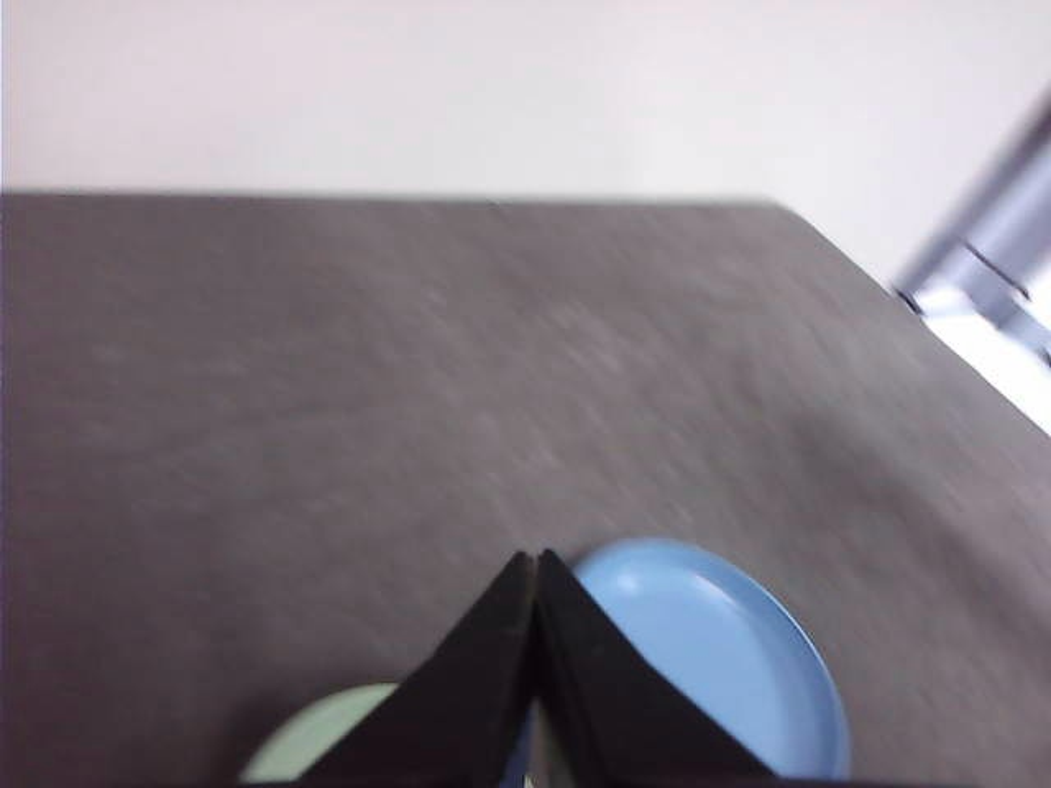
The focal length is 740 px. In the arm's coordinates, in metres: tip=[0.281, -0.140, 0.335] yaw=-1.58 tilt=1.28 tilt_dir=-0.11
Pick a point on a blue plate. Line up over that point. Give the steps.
Blue plate: at (706, 657)
Going straight down, the gripper lands: below the picture
Gap right in the picture ~ 0.205 m
Gap up in the picture ~ 0.202 m
Picture right, in the arm's axes = (cos(yaw), sin(yaw)) = (cos(-1.58), sin(-1.58)) = (-0.009, -1.000)
Picture up, in the arm's axes = (-sin(yaw), cos(yaw)) = (1.000, -0.009)
Move = gap right * picture right + gap up * picture up = 0.205 * (-0.009, -1.000) + 0.202 * (1.000, -0.009) = (0.200, -0.207) m
Target = tip + move = (0.281, -0.140) + (0.200, -0.207) = (0.481, -0.347) m
Distance to move = sqrt(0.200**2 + (-0.207)**2) = 0.288 m
Lined up already (within 0.02 m)? 0.288 >= 0.02, so no
